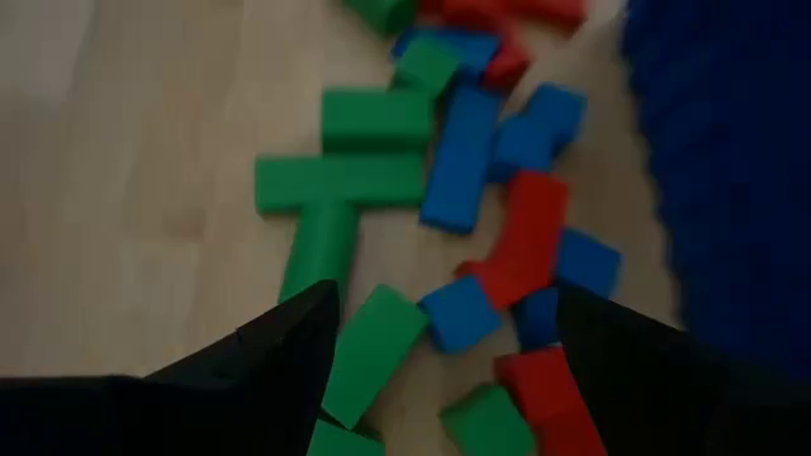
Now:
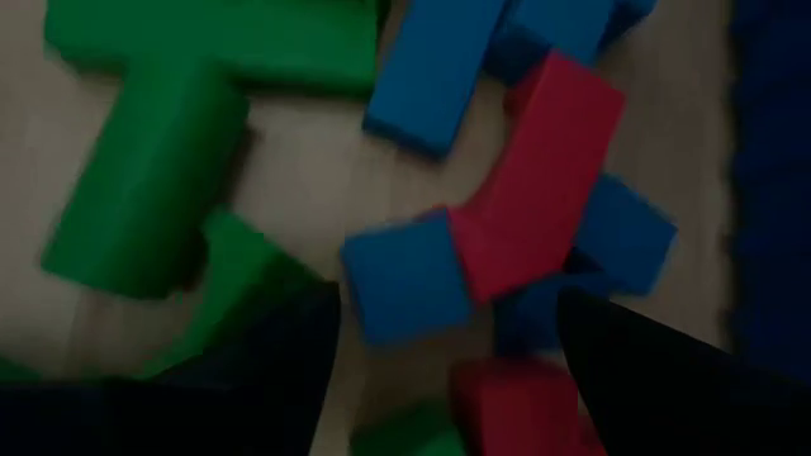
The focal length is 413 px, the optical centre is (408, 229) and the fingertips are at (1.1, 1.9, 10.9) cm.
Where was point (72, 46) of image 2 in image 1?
[268, 203]
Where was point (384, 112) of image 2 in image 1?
[432, 212]
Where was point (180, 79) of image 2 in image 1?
[330, 211]
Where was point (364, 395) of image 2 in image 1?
[443, 387]
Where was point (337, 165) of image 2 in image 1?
[408, 245]
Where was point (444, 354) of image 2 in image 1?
[490, 354]
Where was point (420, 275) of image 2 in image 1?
[467, 302]
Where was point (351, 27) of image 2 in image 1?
[406, 168]
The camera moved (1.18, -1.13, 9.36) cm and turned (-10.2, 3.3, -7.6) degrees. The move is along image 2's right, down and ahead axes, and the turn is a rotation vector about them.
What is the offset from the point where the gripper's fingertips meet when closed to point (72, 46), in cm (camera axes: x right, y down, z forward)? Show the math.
Same point in image 1: (268, 203)
Lens distortion: small
With the camera's turn undone = (268, 203) rotated by (10.2, -3.3, 7.6) degrees = (246, 105)
Disparity in x = 246 - 72 = 174 px
Pixels from centre = 246 - 408 = -162 px
Depth = (focal length · move right - pixels from centre · move ahead) / disparity = (413 · 1.18 - (-162) · 9.36) / 174 = (487.34 - (-1516.32)) / 174 = 2003.66 / 174 = 11.5 cm
Right of the camera ≈ -9.5 cm
Down from the camera ≈ -5.2 cm
Offset = (right, down, depth) - fingertips = (-9.5, -5.2, 11.5) - (1.1, 1.9, 10.9) = (-10.6, -7.1, 0.6) cm
Between the fingers? no
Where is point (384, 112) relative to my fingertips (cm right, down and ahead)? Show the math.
Same point in image 1: (432, 212)
Lens distortion: small
With the camera's turn undone = (432, 212) rotated by (10.2, -3.3, 7.6) degrees = (416, 139)
Disparity in x = 416 - 384 = 32 px
Pixels from centre = 416 - 408 = 8 px
Depth = (focal length · move right - pixels from centre · move ahead) / disparity = (413 · 1.18 - 8 · 9.36) / 32 = (487.34 - 74.88) / 32 = 412.46 / 32 = 12.9 cm
Right of the camera = (x - centre x) · depth / focal length = (384 - 408) · 12.9 / 413 = -0.7 cm
Down from the camera = (y - centre y) · depth / focal length = (112 - 229) · 12.9 / 413 = -3.7 cm
Offset = (right, down, depth) - fingertips = (-0.7, -3.7, 12.9) - (1.1, 1.9, 10.9) = (-1.8, -5.6, 2.0) cm
Between the fingers? no
